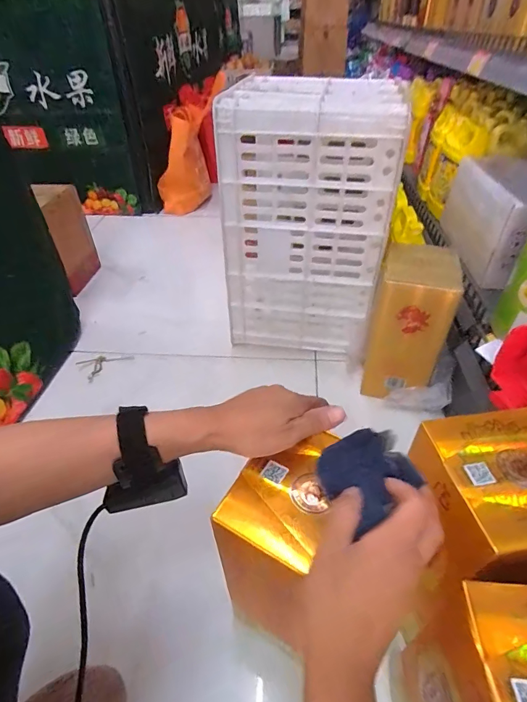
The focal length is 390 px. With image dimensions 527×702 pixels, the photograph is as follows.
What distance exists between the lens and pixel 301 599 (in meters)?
0.275

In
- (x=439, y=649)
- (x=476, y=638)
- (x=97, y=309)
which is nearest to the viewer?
(x=476, y=638)

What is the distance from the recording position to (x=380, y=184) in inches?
26.19

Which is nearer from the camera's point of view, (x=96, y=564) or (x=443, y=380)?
(x=96, y=564)

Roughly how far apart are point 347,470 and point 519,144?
1010 mm

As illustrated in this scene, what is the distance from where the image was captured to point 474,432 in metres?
0.390

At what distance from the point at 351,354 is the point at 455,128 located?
66.8 cm

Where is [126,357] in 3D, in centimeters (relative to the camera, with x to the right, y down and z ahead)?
(-33.0, 1.6, 94.3)

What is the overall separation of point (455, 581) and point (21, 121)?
6.155 ft

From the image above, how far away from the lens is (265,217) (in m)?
0.738

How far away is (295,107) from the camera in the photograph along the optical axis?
0.619 metres

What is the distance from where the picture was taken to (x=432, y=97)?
131.4 centimetres

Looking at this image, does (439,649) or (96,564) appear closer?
(439,649)

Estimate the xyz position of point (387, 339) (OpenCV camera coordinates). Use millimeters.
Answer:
(233, -21, 739)

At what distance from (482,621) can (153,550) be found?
0.482 metres

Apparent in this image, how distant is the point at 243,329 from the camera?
91.5 cm

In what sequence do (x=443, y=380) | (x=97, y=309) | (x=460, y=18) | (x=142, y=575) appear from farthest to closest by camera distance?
(x=460, y=18) > (x=97, y=309) > (x=443, y=380) > (x=142, y=575)

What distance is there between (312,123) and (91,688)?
32.01 inches

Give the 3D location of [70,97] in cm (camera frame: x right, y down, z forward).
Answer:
(-68.8, -90.1, 139.7)

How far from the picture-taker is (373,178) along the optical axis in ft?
2.168

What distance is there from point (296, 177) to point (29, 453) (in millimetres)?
592

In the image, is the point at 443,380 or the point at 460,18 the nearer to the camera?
the point at 443,380

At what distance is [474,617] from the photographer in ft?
0.903
